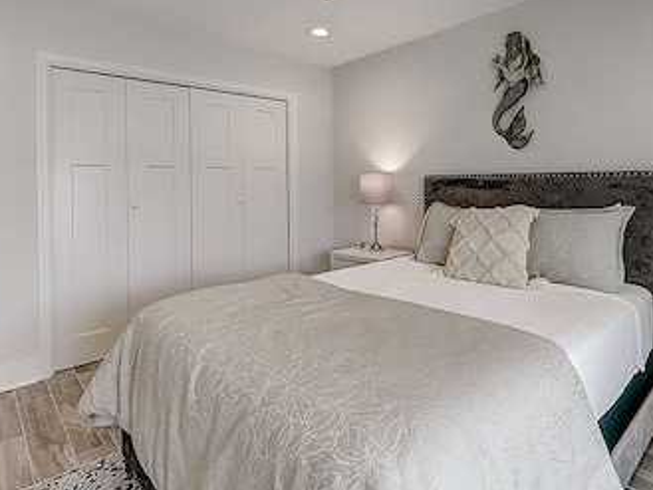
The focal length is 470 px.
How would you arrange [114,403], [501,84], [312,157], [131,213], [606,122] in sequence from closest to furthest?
[114,403] → [606,122] → [501,84] → [131,213] → [312,157]

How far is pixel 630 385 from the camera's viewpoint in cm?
195

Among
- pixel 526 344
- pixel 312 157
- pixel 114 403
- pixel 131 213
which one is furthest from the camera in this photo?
pixel 312 157

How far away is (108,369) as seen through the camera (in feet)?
6.88

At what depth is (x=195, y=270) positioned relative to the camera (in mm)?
3923

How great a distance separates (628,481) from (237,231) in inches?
124

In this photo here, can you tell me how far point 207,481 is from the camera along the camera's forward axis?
1.36 metres

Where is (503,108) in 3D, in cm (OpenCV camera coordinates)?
(122, -94, 294)

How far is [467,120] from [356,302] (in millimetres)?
1893

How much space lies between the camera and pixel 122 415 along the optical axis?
2042 millimetres

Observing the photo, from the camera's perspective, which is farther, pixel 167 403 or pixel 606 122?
pixel 606 122

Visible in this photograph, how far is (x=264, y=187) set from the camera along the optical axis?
4202mm

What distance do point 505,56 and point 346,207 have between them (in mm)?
2094

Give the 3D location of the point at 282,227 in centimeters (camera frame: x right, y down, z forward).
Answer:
(-36, -20, 435)

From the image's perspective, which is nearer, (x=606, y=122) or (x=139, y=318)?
(x=139, y=318)

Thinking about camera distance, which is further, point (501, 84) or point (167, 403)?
point (501, 84)

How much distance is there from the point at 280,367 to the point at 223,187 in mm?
2777

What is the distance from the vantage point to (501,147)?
3032 mm

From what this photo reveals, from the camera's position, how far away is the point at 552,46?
2637mm

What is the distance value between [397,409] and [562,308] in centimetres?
115

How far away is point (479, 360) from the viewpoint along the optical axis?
4.46ft

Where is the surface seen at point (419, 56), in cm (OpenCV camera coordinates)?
(77, -154, 351)

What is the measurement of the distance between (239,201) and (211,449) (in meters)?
2.86
